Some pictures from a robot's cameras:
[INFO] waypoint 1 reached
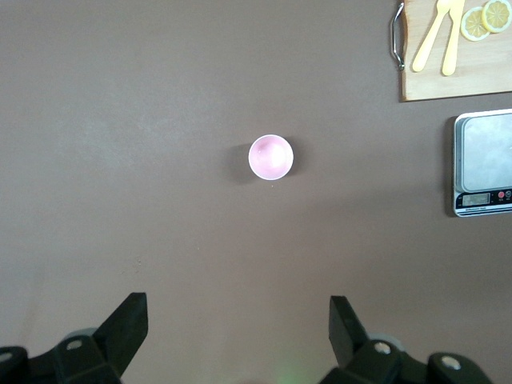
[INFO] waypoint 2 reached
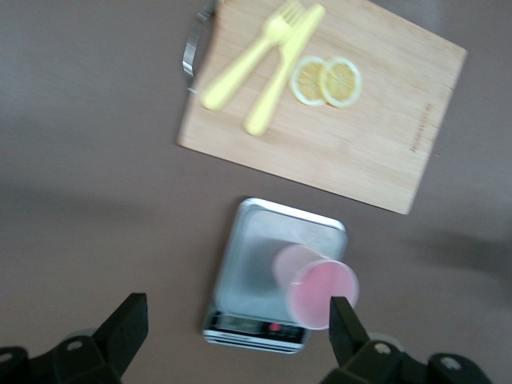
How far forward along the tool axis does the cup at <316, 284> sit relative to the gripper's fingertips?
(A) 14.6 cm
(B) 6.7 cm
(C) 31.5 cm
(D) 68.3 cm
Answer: (A)
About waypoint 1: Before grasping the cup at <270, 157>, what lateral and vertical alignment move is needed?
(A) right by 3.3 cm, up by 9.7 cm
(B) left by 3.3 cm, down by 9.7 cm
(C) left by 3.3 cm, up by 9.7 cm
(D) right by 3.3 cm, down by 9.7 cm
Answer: (A)
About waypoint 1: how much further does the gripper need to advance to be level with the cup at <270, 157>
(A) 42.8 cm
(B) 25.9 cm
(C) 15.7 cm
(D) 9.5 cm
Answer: (A)
